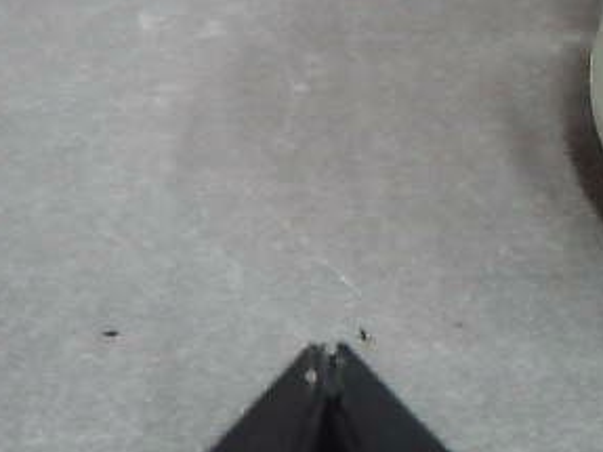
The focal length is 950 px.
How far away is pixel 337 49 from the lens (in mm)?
404

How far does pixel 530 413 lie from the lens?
25.2cm

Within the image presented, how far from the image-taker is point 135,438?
9.68 inches

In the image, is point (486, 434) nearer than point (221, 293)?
Yes

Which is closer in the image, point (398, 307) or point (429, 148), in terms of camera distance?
point (398, 307)

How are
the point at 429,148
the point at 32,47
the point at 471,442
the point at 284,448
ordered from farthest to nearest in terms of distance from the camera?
the point at 32,47, the point at 429,148, the point at 471,442, the point at 284,448

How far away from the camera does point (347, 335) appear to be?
0.899 feet

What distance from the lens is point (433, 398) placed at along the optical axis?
0.840 ft

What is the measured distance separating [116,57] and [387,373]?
0.654 feet

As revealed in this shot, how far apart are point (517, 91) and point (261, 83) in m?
0.10

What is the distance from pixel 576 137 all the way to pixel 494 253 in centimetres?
7.8

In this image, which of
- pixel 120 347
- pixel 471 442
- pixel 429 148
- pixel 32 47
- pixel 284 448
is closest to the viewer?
pixel 284 448

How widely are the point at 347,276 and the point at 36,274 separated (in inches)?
3.72

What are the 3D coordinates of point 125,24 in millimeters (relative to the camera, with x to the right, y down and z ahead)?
(-78, -89, 418)

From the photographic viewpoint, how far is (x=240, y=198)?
0.32 metres

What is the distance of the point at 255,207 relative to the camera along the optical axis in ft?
1.05

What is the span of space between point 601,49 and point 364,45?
0.408 ft

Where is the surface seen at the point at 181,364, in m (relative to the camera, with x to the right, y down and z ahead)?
(-0.033, 0.038, 0.265)

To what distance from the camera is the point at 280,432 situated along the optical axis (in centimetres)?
10.3

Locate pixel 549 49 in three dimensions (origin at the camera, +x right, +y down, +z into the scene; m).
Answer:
(0.107, -0.076, 0.405)

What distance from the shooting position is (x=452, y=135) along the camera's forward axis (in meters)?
0.35

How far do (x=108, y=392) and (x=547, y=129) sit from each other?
193mm

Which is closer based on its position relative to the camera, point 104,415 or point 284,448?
point 284,448
